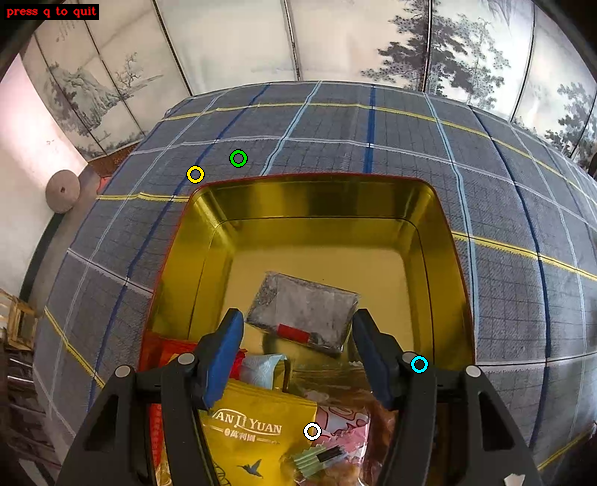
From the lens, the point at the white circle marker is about 7.7 cm away.
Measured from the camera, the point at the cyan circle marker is 6.2 cm away.
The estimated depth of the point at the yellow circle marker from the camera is 24.7 cm.
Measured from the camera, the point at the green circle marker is 24.9 cm away.
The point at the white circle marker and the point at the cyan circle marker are 5.4 cm apart.
